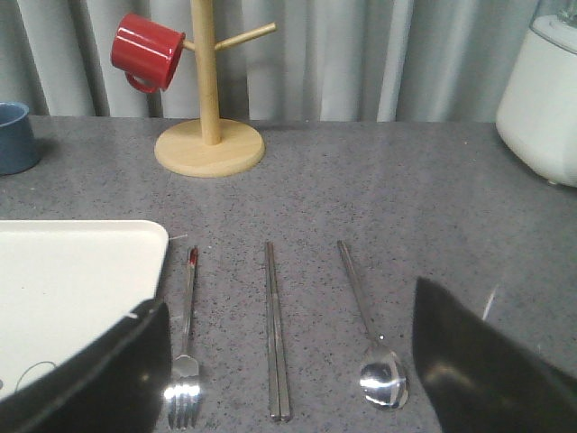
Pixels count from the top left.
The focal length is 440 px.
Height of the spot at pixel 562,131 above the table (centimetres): 7.8
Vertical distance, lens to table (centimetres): 30.7
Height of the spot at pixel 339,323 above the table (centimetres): 0.0
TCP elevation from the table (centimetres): 21.2
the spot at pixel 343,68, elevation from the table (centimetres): 8.2
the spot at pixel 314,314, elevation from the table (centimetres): 0.0
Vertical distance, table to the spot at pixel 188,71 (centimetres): 7.2
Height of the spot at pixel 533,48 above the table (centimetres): 14.5
